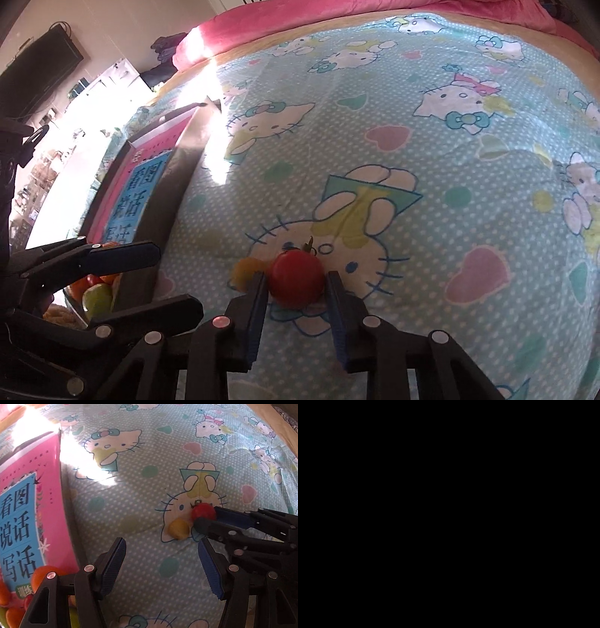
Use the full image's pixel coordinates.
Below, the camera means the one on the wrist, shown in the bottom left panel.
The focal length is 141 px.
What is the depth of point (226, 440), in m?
0.245
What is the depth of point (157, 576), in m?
0.136
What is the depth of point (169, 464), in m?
0.197
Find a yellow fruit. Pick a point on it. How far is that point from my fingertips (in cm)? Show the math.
Where the fingertips would meet: at (163, 540), depth: about 13.1 cm
Yellow fruit: at (178, 529), depth: about 14.9 cm
Forward = object depth - fingertip depth = 14.9 - 13.1 = 1.8 cm
Right of the fingertips: about 1.6 cm
Down from the fingertips: about -0.8 cm
Total distance = sqrt(forward^2 + right^2 + down^2) = sqrt(1.8^2 + 1.6^2 + (-0.8)^2) = 2.5 cm
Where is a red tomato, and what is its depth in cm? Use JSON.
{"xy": [202, 511], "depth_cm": 15.7}
